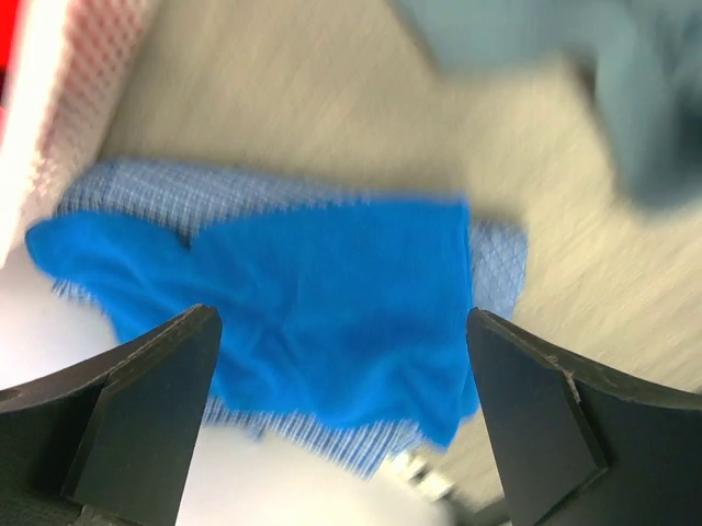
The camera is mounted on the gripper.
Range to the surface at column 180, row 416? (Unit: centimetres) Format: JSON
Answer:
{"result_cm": 11.6}
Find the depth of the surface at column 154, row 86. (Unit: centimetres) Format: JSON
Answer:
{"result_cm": 27.6}
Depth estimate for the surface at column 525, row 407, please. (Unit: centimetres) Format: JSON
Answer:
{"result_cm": 10.2}
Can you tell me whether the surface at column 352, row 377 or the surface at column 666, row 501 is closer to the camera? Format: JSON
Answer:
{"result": "surface at column 666, row 501"}
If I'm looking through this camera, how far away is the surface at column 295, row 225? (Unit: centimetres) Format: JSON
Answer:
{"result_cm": 24.7}
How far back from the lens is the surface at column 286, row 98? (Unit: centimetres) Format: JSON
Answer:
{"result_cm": 25.2}
